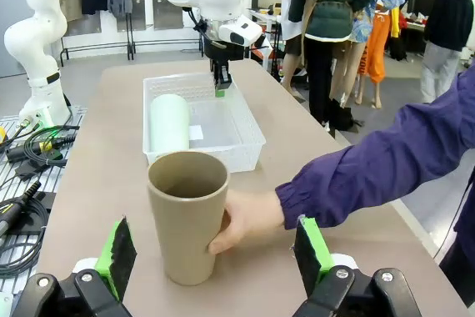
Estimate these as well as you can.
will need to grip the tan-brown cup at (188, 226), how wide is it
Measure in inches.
roughly 2.9in
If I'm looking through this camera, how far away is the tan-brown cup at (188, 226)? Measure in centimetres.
roughly 29.5cm
